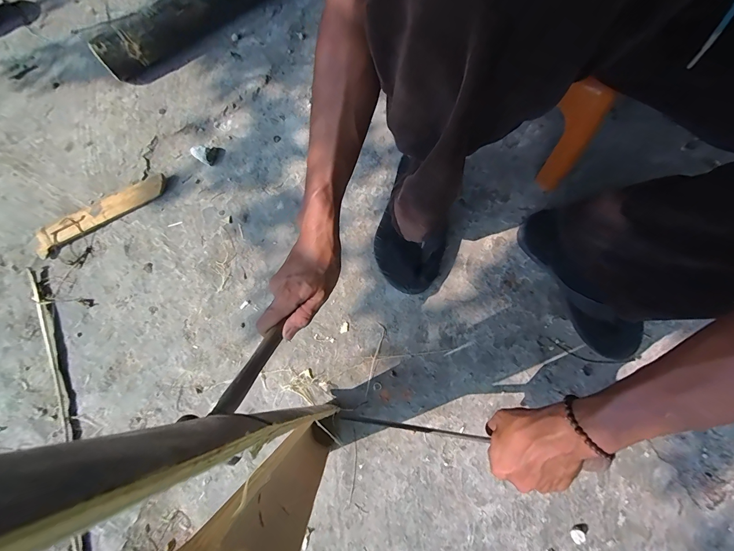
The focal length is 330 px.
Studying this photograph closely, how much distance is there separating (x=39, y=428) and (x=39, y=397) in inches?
2.02

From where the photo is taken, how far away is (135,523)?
0.542 m

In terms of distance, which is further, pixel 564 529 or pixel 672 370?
pixel 564 529

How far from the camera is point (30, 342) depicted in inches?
23.98

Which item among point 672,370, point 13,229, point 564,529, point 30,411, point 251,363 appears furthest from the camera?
point 13,229

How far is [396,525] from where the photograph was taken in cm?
52.7

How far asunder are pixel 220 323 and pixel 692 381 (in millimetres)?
624

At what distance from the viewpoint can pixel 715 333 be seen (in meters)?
0.260

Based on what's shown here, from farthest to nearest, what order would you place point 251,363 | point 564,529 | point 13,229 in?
point 13,229, point 564,529, point 251,363

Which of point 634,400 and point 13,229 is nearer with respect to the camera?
point 634,400

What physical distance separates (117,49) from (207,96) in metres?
0.179

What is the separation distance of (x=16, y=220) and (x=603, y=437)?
1.022 metres

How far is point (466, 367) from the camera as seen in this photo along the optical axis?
0.577 metres

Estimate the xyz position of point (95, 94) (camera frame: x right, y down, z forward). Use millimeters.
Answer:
(-589, -393, 723)

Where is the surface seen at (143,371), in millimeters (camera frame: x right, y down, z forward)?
(-397, 171, 593)

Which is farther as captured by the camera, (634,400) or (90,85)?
(90,85)

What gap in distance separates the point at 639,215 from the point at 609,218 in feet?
0.129

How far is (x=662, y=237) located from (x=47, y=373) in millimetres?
969

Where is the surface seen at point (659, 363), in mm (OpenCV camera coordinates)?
(254, 76, 290)

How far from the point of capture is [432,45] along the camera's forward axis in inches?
8.36

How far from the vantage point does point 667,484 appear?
0.532m

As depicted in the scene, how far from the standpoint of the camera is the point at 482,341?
1.937 feet

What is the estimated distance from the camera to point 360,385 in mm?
575
